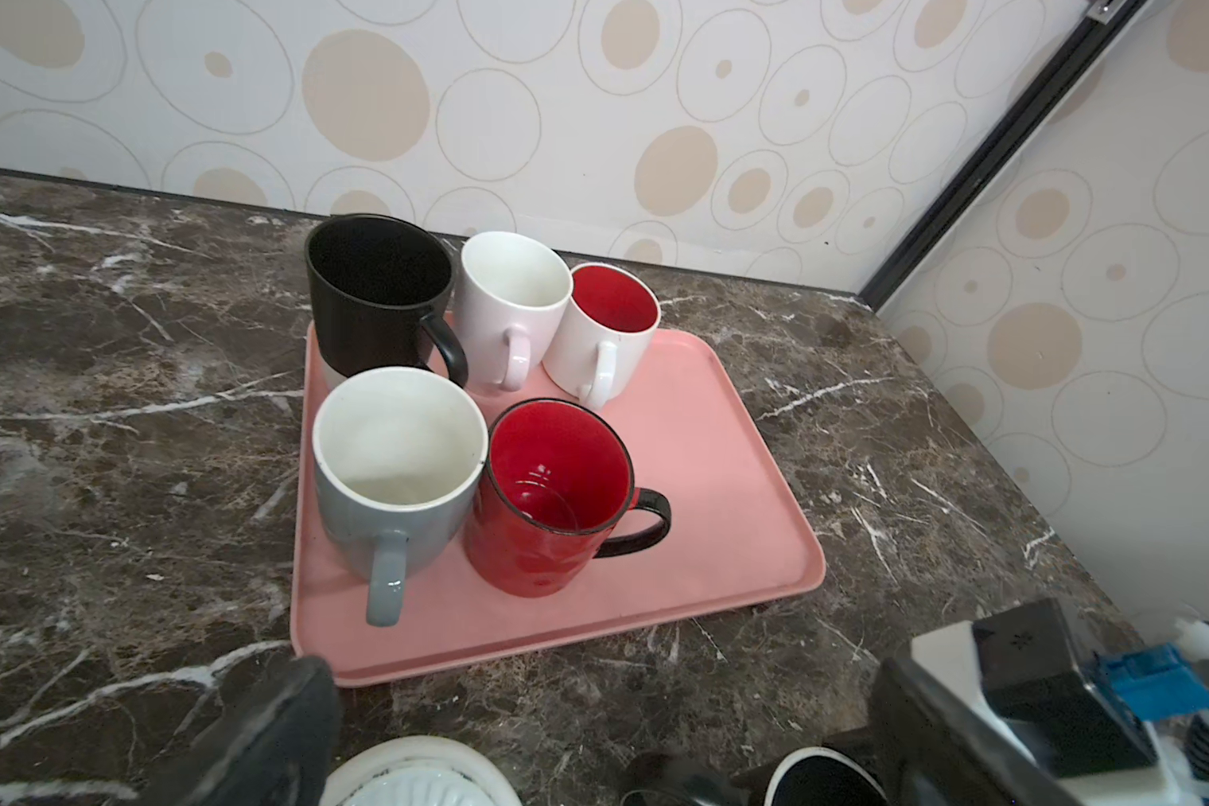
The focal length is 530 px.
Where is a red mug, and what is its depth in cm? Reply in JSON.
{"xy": [555, 495], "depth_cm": 36.9}
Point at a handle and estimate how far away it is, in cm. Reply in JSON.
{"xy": [433, 322], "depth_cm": 32.8}
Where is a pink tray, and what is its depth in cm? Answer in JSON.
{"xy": [741, 551], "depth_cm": 42.0}
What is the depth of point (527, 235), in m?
0.622
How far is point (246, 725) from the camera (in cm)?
7.6
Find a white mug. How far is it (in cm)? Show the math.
Location: (513, 282)
Endpoints: (499, 388), (521, 236)
Apparent span = sqrt((521 - 499)**2 + (388 - 236)**2) = 154 px
Real span ~ 11.0 cm
Distance = focal length * real span / apparent span = 530 * 11.0 / 154 = 37.9 cm
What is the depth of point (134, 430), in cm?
31.9
